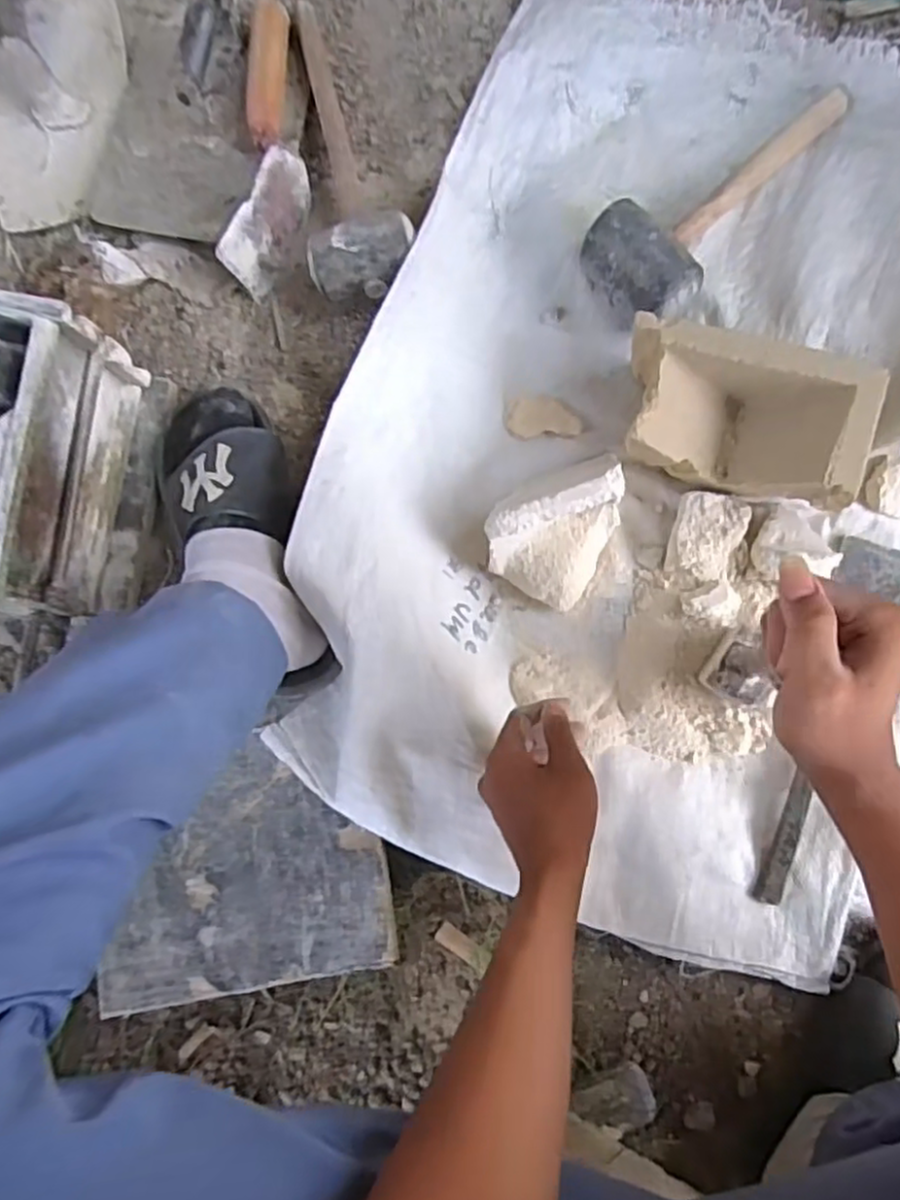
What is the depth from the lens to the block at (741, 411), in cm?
59.6
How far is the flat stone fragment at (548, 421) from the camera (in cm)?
65.3
